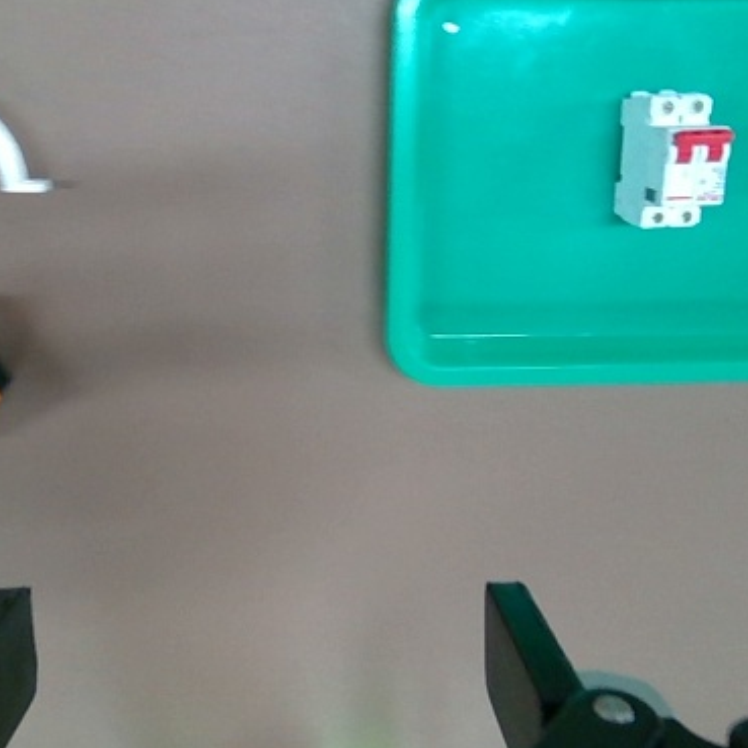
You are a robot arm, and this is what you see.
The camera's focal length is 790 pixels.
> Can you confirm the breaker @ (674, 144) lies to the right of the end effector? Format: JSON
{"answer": true}
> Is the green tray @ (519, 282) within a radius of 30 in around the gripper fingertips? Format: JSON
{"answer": true}
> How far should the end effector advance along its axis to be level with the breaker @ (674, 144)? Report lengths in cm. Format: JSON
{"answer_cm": 28.5}
